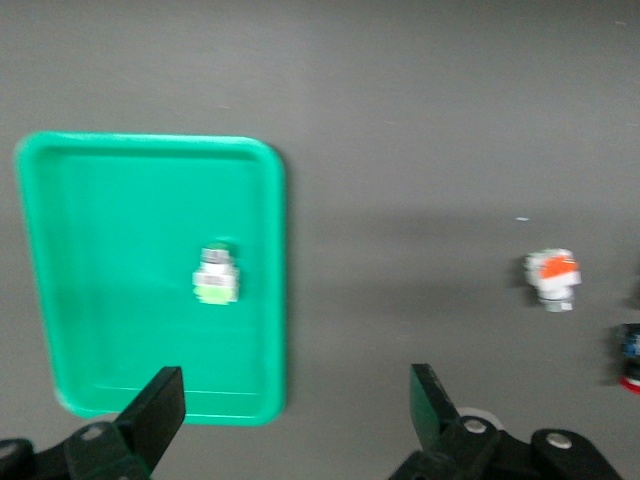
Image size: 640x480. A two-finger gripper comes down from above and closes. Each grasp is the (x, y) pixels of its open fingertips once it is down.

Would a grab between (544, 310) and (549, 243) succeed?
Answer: Yes

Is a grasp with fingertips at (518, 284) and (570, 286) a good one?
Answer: Yes

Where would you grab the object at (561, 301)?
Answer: [[510, 275], [580, 275]]

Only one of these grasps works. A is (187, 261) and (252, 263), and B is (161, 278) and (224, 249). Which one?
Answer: A

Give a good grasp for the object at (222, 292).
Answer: [[193, 269], [247, 271]]

